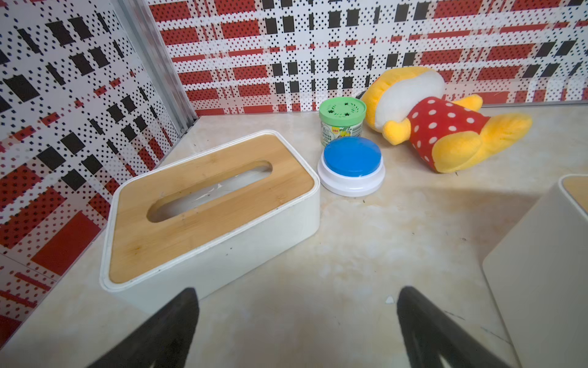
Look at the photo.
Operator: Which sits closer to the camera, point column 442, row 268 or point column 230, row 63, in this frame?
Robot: point column 442, row 268
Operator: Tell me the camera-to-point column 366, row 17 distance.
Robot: 35.4 centimetres
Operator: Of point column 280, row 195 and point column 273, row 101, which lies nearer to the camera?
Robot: point column 280, row 195
